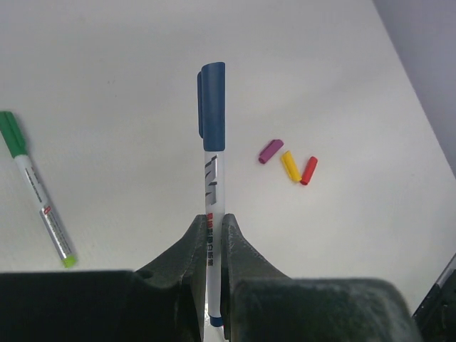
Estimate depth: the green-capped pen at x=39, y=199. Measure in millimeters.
It's about 226 millimeters away.
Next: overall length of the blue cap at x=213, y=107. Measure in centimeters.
About 4.1 centimeters, I think.
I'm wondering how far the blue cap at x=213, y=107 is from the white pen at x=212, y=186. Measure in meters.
~0.038 meters
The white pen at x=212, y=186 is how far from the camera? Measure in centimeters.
Roughly 13.9 centimeters from the viewpoint.
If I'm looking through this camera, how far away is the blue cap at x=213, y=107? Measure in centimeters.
It's about 13.1 centimeters away.
